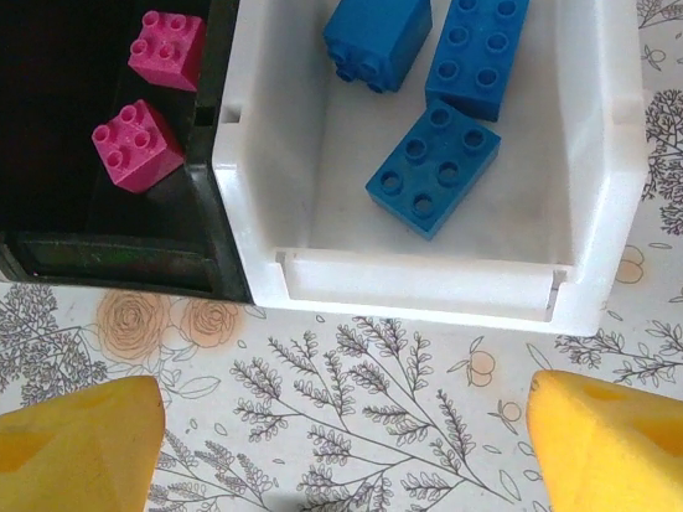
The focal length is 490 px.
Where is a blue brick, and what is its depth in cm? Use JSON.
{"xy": [378, 27], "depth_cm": 19.8}
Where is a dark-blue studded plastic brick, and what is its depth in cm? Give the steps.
Pixel: (477, 46)
Edge pixels: (444, 27), (516, 47)
Size in the image = √((516 - 444)² + (47 - 27)²) = 75 px
Actual size ≈ 3.0 cm
Depth = focal length × actual size / size in the image = 490 × 3.0 / 75 = 19.6 cm
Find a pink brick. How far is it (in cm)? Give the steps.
Pixel: (135, 145)
Edge pixels: (116, 117), (157, 180)
Size in the image = √((157 - 116)² + (180 - 117)²) = 75 px
Actual size ≈ 3.6 cm
Depth = focal length × actual size / size in the image = 490 × 3.6 / 75 = 23.5 cm
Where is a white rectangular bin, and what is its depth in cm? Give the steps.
Pixel: (572, 226)
Edge pixels: (220, 125), (643, 125)
Size in the image = 643 - 220 = 423 px
Actual size ≈ 11.9 cm
Depth = focal length × actual size / size in the image = 490 × 11.9 / 423 = 13.8 cm
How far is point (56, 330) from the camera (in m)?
0.241
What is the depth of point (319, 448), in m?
0.198
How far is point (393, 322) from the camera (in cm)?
20.3
